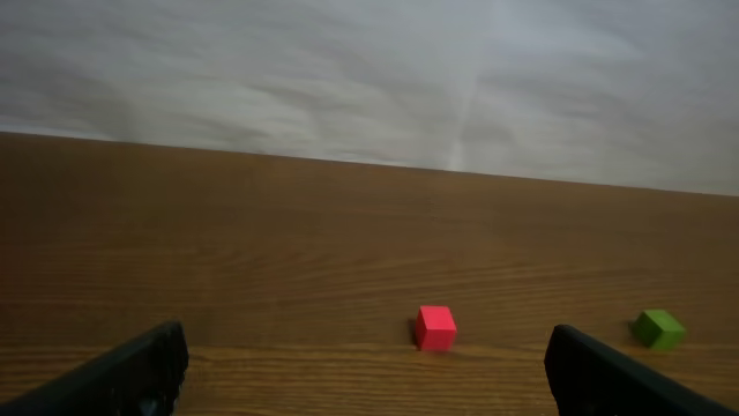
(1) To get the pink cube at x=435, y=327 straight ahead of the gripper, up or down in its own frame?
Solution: down
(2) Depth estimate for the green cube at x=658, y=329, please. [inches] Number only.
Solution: 14.0
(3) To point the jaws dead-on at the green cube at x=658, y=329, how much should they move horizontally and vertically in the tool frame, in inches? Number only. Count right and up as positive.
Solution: [10.7, -7.4]
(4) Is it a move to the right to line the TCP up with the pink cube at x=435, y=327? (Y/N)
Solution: Y
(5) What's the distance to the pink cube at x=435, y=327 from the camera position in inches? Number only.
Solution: 12.2
